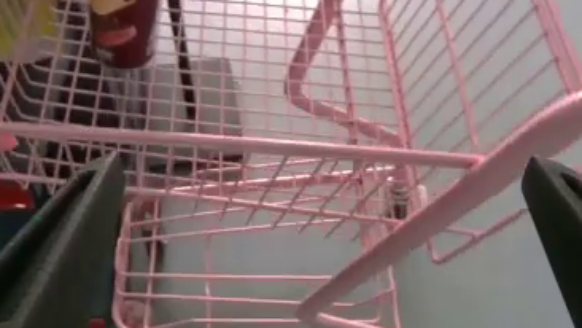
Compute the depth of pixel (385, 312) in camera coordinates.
around 102.9 cm
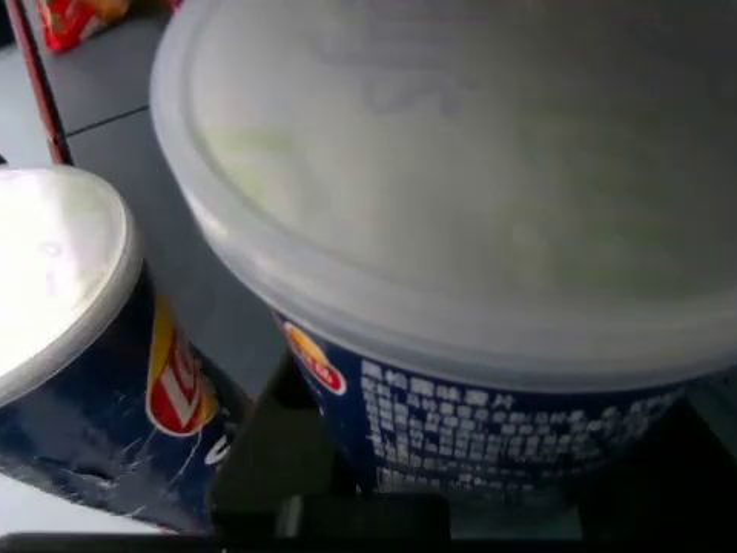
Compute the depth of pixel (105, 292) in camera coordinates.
around 11.0 cm
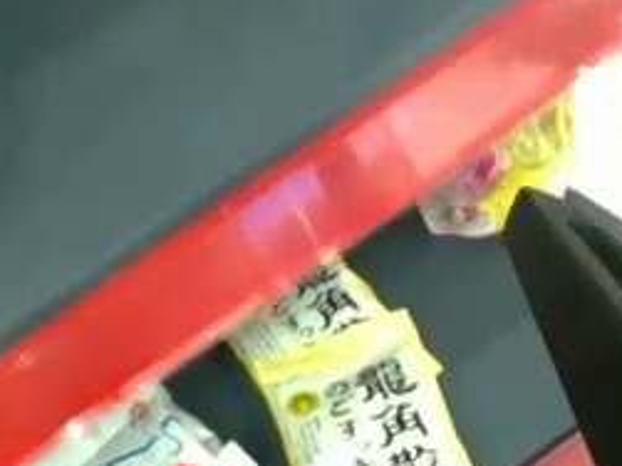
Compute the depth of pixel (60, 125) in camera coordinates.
around 33.4 cm
